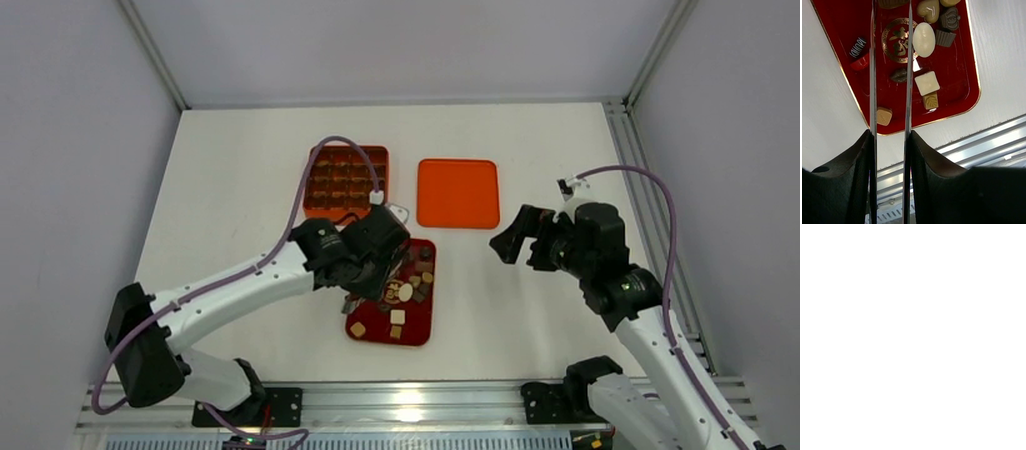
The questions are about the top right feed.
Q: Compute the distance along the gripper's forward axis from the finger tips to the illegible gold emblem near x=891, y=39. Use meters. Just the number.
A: 0.142
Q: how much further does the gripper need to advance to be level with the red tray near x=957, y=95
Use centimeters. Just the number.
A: 10.9
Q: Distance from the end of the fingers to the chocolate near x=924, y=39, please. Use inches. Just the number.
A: 5.3
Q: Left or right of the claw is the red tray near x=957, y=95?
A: right
